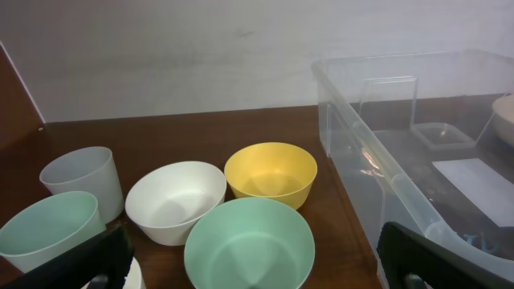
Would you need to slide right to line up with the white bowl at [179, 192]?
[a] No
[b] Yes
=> a
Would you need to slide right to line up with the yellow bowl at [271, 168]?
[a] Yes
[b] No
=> a
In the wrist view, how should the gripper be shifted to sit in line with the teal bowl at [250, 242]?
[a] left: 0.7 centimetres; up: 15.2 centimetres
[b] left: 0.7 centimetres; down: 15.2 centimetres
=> b
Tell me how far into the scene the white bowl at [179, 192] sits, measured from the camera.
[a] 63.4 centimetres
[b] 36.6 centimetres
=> b
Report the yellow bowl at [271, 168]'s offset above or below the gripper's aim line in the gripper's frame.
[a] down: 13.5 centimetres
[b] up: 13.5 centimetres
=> a
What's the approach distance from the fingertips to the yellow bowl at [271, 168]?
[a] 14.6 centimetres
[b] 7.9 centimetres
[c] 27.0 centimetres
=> c
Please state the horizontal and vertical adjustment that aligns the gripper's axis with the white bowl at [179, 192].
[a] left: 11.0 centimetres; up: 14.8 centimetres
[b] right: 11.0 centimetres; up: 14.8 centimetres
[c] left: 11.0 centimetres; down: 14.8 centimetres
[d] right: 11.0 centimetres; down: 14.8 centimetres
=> c
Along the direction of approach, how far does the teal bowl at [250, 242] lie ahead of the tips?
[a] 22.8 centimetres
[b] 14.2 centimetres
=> b
